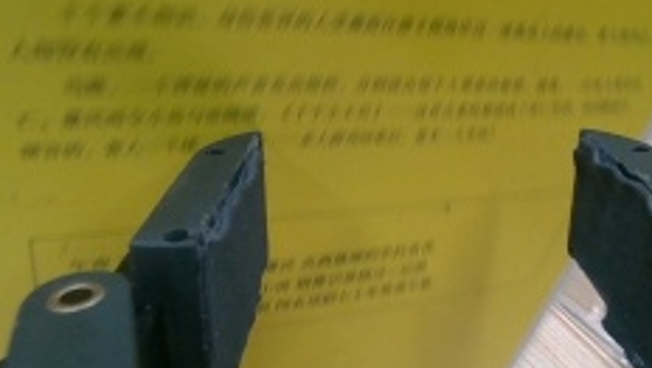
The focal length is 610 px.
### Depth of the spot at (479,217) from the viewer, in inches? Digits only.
5.8

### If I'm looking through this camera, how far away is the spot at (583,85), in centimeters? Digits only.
13.3

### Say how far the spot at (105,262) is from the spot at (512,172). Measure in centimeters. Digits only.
9.0

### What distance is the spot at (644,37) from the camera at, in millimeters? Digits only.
130

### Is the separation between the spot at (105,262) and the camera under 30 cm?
yep

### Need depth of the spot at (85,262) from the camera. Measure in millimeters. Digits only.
122

